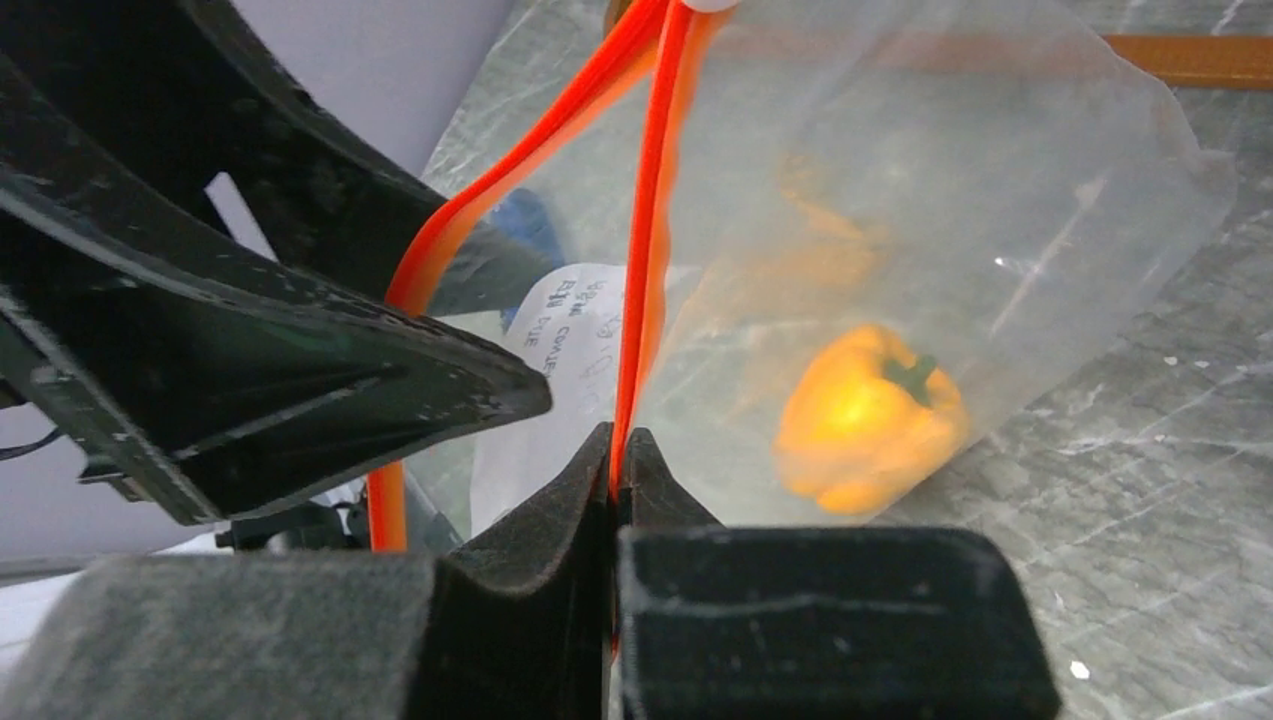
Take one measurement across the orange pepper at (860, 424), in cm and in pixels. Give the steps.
True span ≈ 10.5 cm
Opposite edges: (784, 483), (936, 366)
Apparent span = √((936 − 784)² + (483 − 366)²) = 192 px
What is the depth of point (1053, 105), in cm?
33.0
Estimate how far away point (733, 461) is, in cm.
39.7
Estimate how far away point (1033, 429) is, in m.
0.32
